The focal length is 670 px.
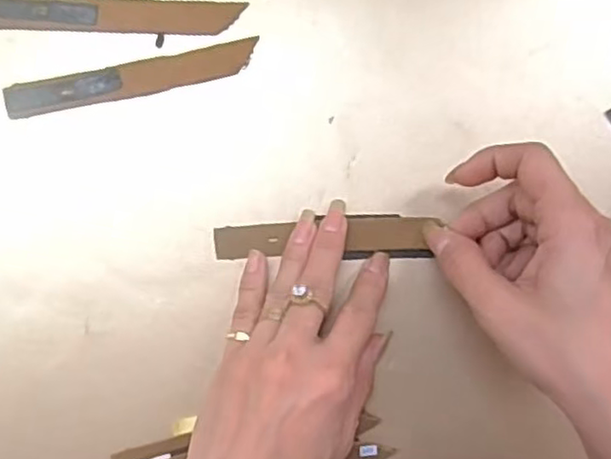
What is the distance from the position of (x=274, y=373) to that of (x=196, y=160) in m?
0.117

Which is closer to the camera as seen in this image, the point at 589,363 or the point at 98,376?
the point at 589,363

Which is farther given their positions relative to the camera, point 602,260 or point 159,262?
point 159,262

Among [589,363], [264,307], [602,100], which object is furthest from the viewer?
[602,100]

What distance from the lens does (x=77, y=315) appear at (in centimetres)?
33.0

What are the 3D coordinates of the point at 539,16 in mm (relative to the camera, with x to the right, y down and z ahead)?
(125, -114, 354)

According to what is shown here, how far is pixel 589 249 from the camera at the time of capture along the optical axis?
0.270 m

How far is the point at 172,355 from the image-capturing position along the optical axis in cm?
32.9

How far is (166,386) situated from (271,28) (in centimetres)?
18.5

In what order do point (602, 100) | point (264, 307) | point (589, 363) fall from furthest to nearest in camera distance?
point (602, 100) → point (264, 307) → point (589, 363)

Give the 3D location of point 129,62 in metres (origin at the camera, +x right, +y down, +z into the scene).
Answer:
(-0.086, -0.082, 0.333)

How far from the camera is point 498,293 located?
0.941 ft

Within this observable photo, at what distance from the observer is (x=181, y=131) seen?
0.336 m

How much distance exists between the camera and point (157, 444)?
0.325 metres

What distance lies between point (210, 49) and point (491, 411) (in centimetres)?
23.5

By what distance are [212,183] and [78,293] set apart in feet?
0.275

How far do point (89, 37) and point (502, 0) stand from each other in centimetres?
21.3

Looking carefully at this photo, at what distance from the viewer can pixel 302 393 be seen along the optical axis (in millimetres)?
279

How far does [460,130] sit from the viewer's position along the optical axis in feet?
1.137

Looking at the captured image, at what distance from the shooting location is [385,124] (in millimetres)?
344

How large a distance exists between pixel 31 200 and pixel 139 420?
11.9cm

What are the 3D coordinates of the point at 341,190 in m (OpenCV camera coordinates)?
(0.018, -0.020, 0.342)
